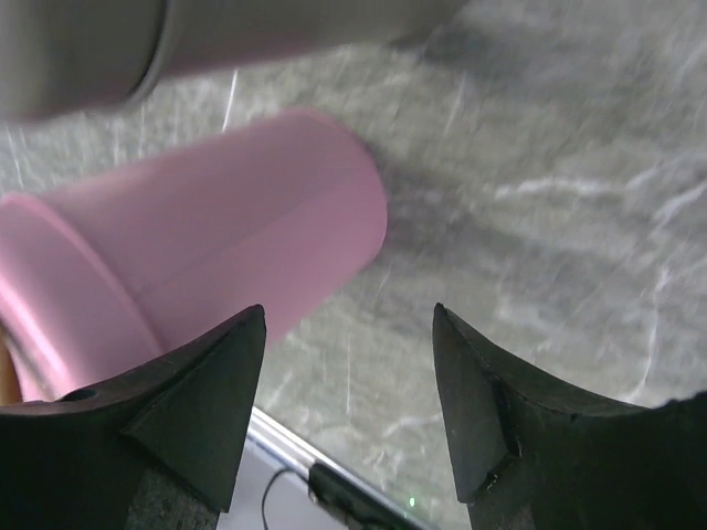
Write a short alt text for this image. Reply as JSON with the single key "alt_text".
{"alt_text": "Open robot gripper above a pink cylindrical container lying on a grey marbled surface"}
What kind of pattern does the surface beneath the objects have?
It has a marble-like pattern with pale veins running through it.
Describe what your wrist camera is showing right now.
A smooth pink cylindrical container with a wider band at one end lies on a grey marbled surface, with a grey rounded object beside it at the top left. Two dark gripper fingers reach in from the bottom corners. Between them, past the edge of the surface, a dark cable and a strip of metallic edging can be seen.
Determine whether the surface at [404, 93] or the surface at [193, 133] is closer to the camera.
surface at [404, 93]
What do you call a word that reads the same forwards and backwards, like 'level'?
A palindrome
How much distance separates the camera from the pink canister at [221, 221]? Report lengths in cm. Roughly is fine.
16
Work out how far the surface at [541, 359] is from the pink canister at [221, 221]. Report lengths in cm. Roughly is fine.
18
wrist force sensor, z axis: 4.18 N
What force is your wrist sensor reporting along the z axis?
4.18 N
